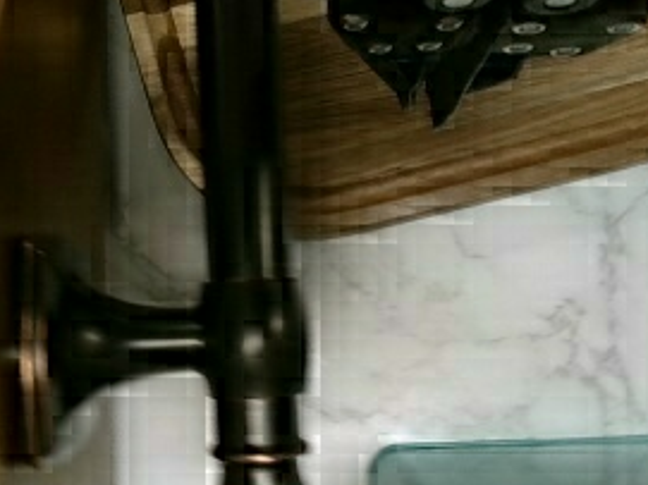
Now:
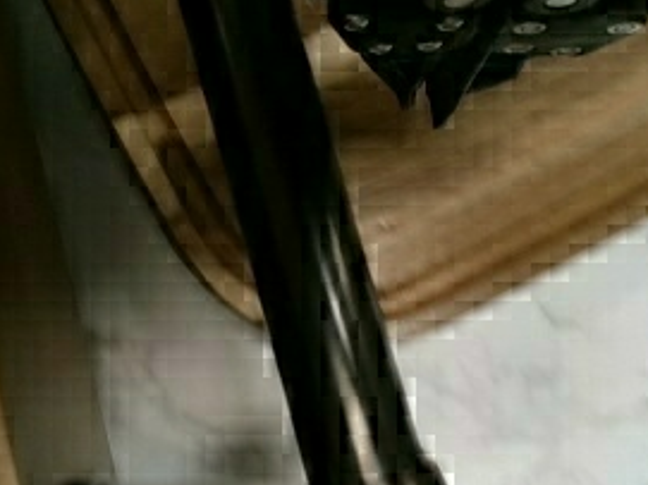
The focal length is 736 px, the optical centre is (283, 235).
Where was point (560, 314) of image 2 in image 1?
[473, 246]
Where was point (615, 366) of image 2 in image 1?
[511, 300]
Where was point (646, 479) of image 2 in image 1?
[513, 397]
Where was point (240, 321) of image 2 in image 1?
[204, 193]
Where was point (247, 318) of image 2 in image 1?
[207, 191]
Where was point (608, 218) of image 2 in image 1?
[528, 171]
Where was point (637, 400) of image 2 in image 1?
[523, 332]
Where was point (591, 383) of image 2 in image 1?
[485, 308]
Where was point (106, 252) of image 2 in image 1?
[113, 118]
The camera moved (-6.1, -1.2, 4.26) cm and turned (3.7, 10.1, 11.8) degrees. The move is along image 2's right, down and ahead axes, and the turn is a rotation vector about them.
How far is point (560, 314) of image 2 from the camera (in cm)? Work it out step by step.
Same point in image 1: (473, 246)
Lens distortion: small
With the camera's turn undone = (473, 246) rotated by (-3.7, -10.1, -11.8) degrees = (343, 267)
Parallax in x = 343 - 560 = -217 px
Pixels from centre = 343 - 283 = 60 px
Depth = (focal length * move right - pixels from centre * move ahead) / parallax = (736 * (-6.1) - 60 * 4.26) / (-217) = (-4489.6 - 255.6) / (-217) = -4745.2 / (-217) = 21.9 cm
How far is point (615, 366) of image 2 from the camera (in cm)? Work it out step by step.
Same point in image 1: (511, 300)
Lens distortion: small
With the camera's turn undone = (511, 300) rotated by (-3.7, -10.1, -11.8) degrees = (389, 311)
Parallax in x = 389 - 615 = -226 px
Pixels from centre = 389 - 283 = 106 px
Depth = (focal length * move right - pixels from centre * move ahead) / parallax = (736 * (-6.1) - 106 * 4.26) / (-226) = (-4489.6 - 451.56) / (-226) = -4941.16 / (-226) = 21.9 cm
